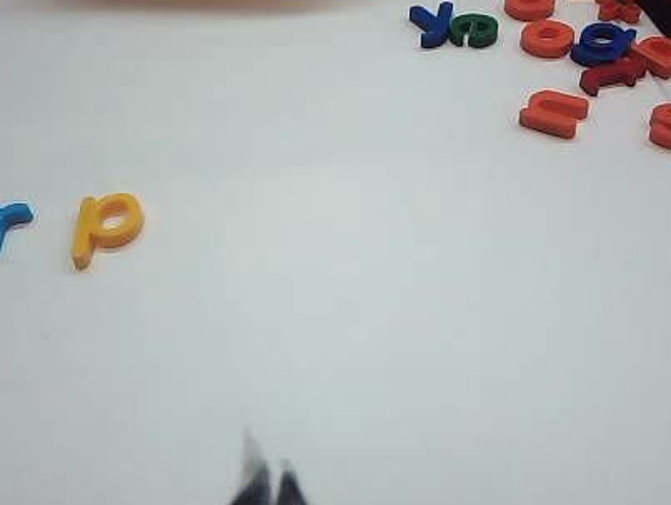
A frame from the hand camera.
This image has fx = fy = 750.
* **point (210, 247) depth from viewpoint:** 27.3 centimeters.
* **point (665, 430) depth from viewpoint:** 21.5 centimeters.
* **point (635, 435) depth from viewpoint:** 21.4 centimeters.
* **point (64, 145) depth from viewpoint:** 32.0 centimeters.
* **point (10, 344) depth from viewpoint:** 24.9 centimeters.
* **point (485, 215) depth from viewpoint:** 27.6 centimeters.
